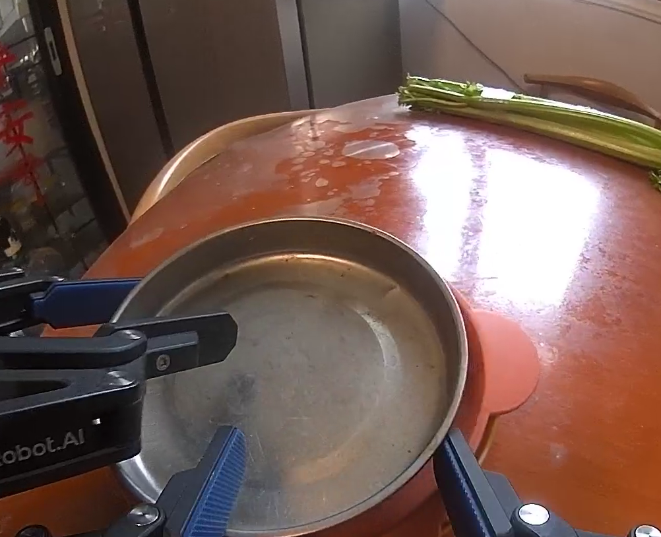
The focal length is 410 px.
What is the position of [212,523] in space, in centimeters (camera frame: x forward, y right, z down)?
(7.6, -2.8, 5.6)

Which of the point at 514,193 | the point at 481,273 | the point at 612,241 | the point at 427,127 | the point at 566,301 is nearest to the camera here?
the point at 566,301

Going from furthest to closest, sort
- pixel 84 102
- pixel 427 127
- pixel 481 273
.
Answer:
1. pixel 84 102
2. pixel 427 127
3. pixel 481 273

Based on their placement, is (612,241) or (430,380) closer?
(430,380)

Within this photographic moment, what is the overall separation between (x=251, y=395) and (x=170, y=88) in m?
1.087

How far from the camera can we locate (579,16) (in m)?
0.888

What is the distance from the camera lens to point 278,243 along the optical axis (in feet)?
0.610

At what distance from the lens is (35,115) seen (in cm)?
115.0

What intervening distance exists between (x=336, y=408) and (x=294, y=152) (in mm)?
349

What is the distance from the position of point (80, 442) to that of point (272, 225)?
132mm

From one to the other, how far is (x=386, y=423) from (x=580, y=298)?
0.167 metres

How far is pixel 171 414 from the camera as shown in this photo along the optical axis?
141 millimetres

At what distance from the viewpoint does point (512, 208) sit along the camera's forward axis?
30.6cm

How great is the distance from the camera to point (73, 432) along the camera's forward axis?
63mm

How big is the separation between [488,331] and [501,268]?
0.110 m

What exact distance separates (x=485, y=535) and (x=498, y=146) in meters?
0.431

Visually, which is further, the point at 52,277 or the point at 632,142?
the point at 632,142

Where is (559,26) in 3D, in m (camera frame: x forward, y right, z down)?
(0.943, 0.675, -0.778)

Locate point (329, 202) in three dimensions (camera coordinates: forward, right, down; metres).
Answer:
(0.332, -0.001, -0.054)

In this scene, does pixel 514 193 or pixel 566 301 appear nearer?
pixel 566 301

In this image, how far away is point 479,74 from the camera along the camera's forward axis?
117.3 centimetres

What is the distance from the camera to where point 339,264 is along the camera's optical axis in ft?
0.591

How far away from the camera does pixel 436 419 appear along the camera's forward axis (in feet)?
0.389
